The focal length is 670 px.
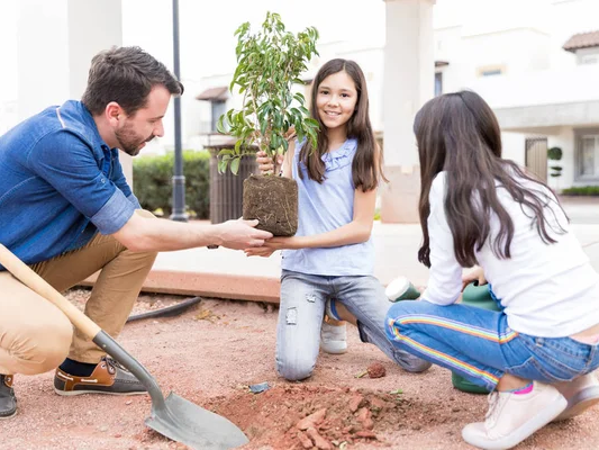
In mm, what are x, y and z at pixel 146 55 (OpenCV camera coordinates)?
(-516, -571, 2262)

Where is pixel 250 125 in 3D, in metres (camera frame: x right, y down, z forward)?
(-0.19, -0.39, 2.61)

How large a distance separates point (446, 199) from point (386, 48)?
288 inches

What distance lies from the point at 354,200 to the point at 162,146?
27.7 m

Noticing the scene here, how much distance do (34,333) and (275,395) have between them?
805mm

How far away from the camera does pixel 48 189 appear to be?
85.2 inches

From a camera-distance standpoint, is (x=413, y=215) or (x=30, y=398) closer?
(x=30, y=398)

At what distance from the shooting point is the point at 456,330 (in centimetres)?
189

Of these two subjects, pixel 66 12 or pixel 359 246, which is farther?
pixel 66 12

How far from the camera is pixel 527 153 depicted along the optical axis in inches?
869

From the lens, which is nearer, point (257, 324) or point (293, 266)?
point (293, 266)

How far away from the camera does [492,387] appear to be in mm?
1898

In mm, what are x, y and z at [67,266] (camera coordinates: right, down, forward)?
(-880, 156, 2540)

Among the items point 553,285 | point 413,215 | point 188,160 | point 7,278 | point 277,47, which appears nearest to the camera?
point 553,285

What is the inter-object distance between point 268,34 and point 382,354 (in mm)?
1442

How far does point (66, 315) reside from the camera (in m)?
2.05

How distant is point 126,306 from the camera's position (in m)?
2.55

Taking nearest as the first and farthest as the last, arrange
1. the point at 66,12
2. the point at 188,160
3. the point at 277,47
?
the point at 277,47
the point at 66,12
the point at 188,160

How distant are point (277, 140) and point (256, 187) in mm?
202

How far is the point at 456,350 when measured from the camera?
6.33 ft

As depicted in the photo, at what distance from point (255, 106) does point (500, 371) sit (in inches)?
52.8

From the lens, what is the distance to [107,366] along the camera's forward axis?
2.48 meters

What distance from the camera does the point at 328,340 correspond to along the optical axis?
2.97 m
